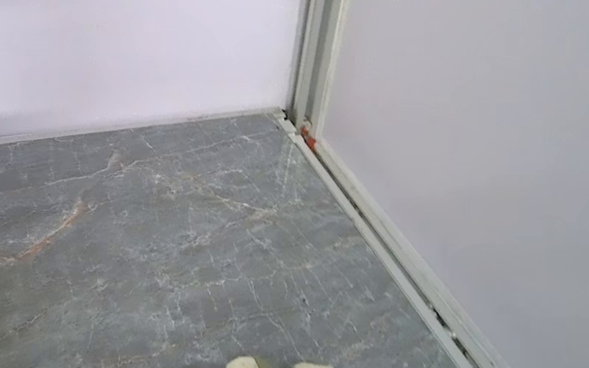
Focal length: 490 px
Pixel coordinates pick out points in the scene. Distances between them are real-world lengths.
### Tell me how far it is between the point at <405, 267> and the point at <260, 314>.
~13.1 cm.

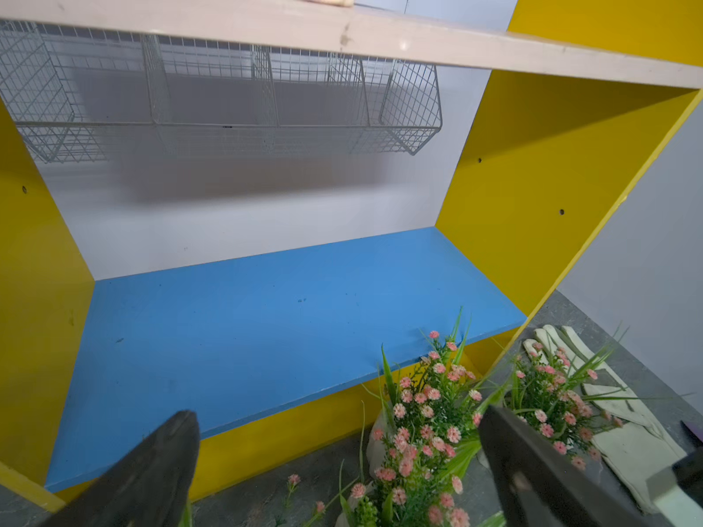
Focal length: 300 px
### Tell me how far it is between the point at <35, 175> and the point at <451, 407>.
~41.1 cm.

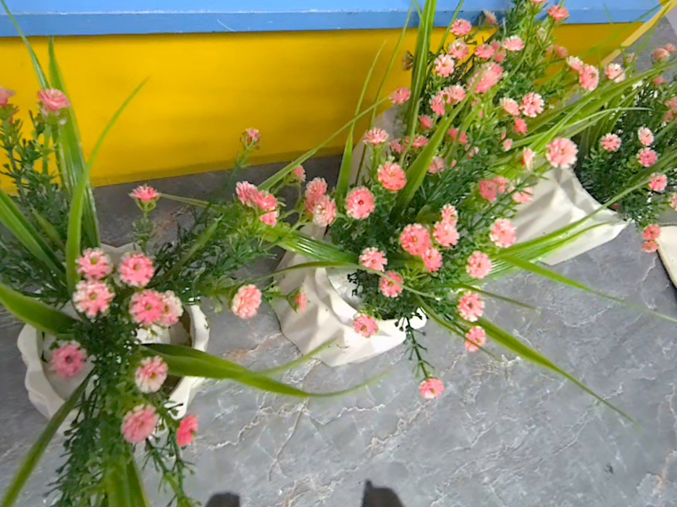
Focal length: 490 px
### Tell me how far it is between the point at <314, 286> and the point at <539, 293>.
~23.9 cm.

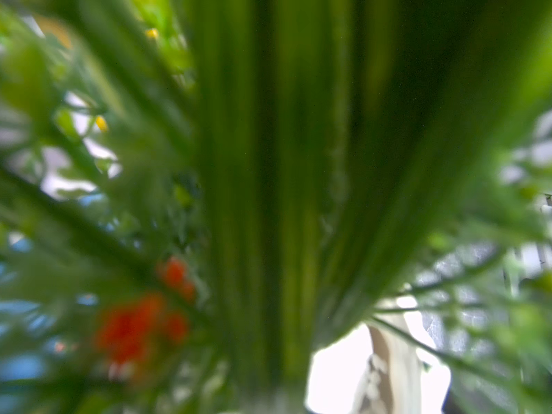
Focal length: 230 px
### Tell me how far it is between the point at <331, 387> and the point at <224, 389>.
~3.1 cm.

